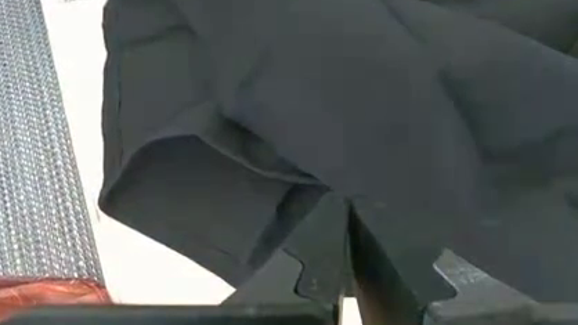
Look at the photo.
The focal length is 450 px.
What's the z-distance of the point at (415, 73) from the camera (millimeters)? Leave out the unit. 190
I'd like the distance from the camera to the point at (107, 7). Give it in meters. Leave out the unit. 0.326
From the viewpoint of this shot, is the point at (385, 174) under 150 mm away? No.
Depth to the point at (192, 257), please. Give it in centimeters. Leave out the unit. 26.8
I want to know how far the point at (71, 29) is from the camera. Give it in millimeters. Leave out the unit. 339
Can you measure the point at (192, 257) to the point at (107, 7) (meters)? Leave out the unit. 0.196
